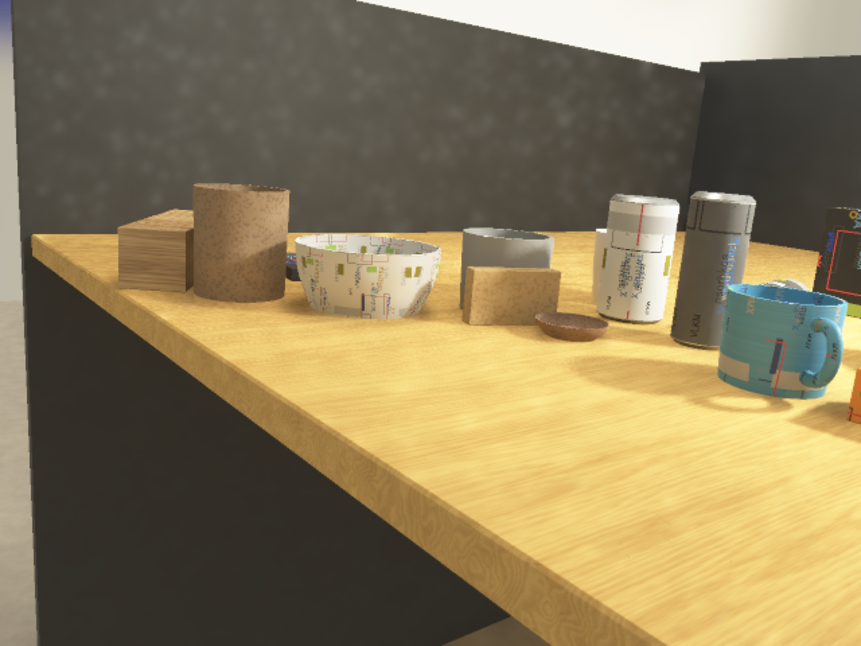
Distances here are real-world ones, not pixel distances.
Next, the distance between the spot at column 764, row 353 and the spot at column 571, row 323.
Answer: 19.9 cm
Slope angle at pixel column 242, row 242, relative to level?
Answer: 89 deg
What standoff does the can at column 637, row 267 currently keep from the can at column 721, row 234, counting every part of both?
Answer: 4.3 cm
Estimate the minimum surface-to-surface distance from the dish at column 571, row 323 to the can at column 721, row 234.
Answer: 6.0 cm
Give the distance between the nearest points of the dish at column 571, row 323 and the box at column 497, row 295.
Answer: 0.8 cm
